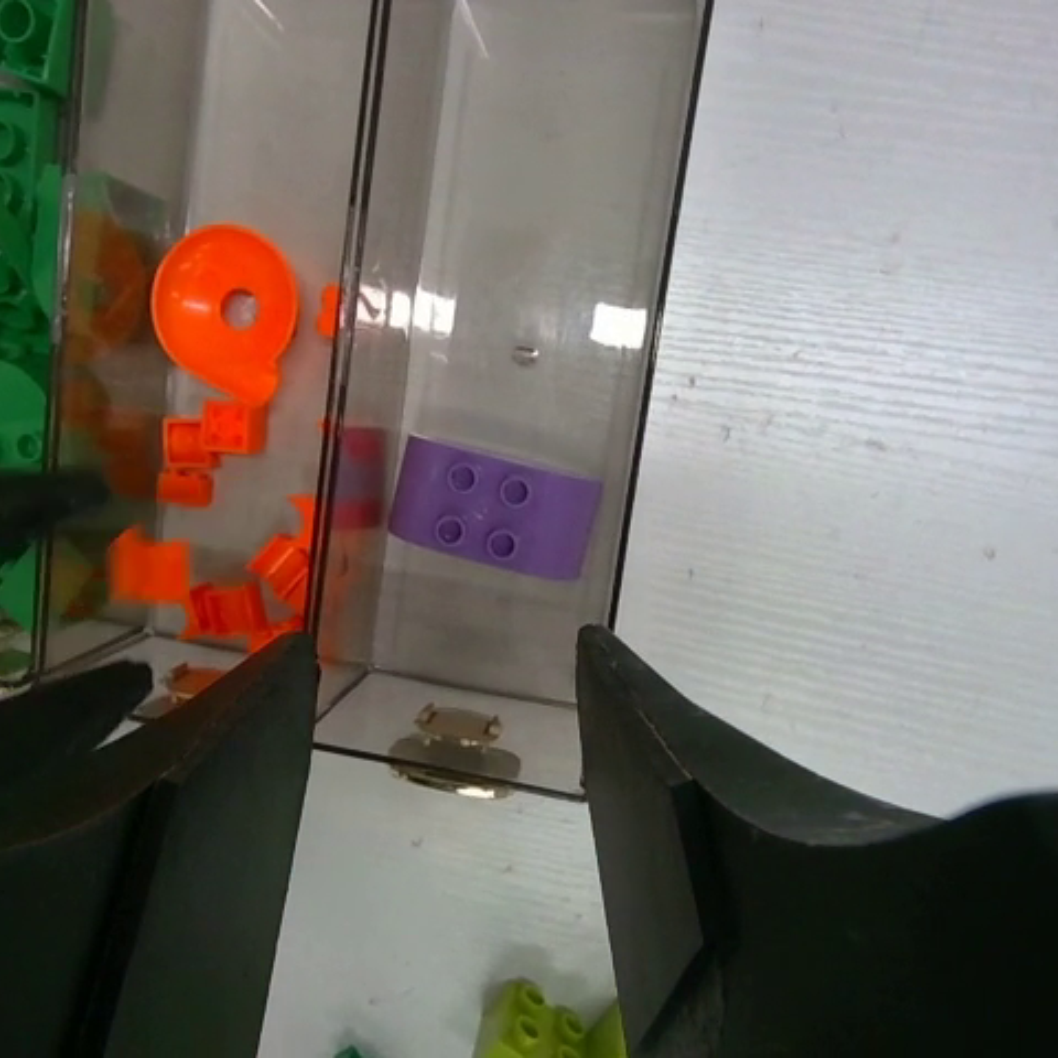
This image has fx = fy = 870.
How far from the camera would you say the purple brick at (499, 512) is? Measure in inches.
10.0 inches
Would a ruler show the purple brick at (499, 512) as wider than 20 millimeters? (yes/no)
yes
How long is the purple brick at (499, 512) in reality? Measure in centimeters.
5.9 centimeters
